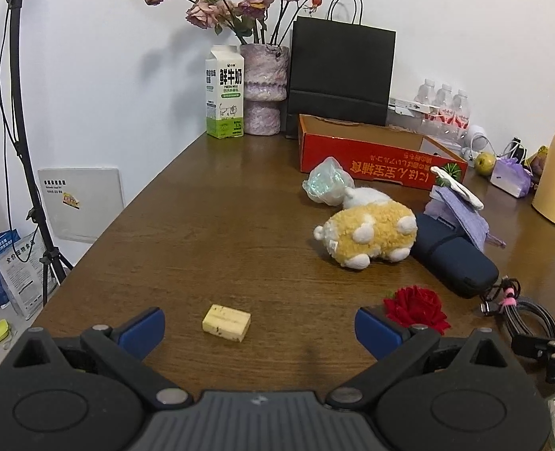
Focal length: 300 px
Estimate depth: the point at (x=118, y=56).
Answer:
The point at (x=118, y=56) appears at a camera distance of 73.2 cm.
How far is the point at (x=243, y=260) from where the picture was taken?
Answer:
The distance from the camera to the point at (x=243, y=260) is 29.4 cm.
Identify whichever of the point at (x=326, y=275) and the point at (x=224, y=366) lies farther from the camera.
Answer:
Measured from the camera, the farther of the point at (x=326, y=275) and the point at (x=224, y=366) is the point at (x=326, y=275).
